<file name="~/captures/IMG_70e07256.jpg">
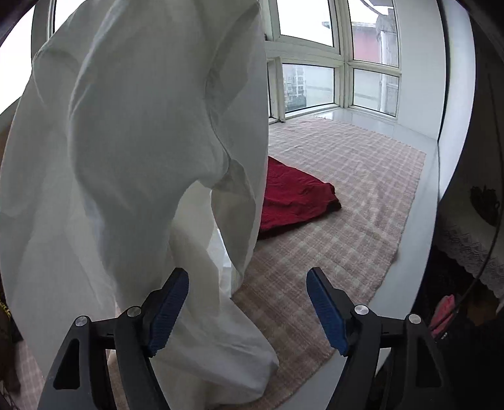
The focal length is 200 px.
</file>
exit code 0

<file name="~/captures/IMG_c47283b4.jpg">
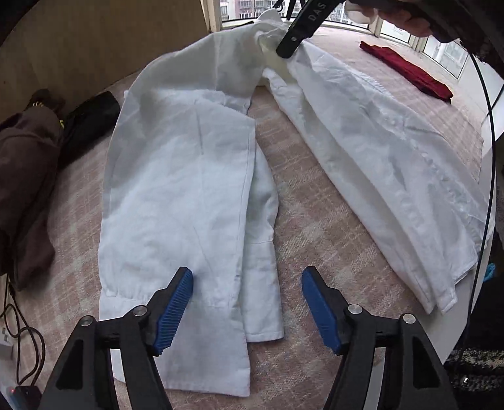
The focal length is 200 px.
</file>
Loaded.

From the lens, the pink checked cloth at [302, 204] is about 144 mm away.
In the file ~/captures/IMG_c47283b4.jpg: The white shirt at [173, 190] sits 136 mm from the camera.
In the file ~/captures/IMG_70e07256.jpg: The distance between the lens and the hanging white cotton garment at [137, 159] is 76 mm.
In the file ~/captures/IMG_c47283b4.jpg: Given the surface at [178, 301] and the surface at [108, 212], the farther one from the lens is the surface at [108, 212].
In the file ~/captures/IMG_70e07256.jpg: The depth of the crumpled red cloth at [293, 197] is 453 mm.
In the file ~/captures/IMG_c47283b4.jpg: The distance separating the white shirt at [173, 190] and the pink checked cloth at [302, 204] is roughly 95 mm.
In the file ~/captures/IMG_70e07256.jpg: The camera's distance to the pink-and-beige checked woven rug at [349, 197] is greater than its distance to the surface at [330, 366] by 271 mm.
